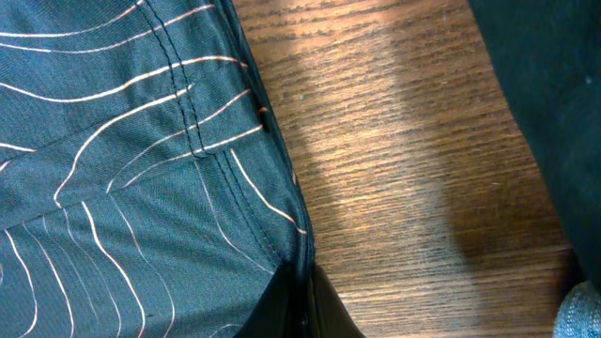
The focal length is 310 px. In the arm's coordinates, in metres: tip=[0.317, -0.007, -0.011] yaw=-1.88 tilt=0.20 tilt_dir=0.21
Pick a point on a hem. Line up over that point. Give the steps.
Hem: pixel (271, 225)
Where the gripper would land: (298, 272)
Gap right in the picture ≈ -0.008 m
Gap up in the picture ≈ 0.016 m
Picture right, in the arm's axes = (cos(yaw), sin(yaw)) = (cos(-1.88), sin(-1.88)) = (-0.304, -0.953)
Picture up, in the arm's axes = (-sin(yaw), cos(yaw)) = (0.953, -0.304)
Move = gap right × picture right + gap up × picture up = -0.008 × (-0.304, -0.953) + 0.016 × (0.953, -0.304) = (0.018, 0.003) m
New position = tip + move = (0.317, -0.007) + (0.018, 0.003) = (0.335, -0.004) m
Length of the move = √(0.018² + 0.003²) = 0.018 m
Lined up before moving (within 0.02 m)? 0.018 < 0.02, so yes
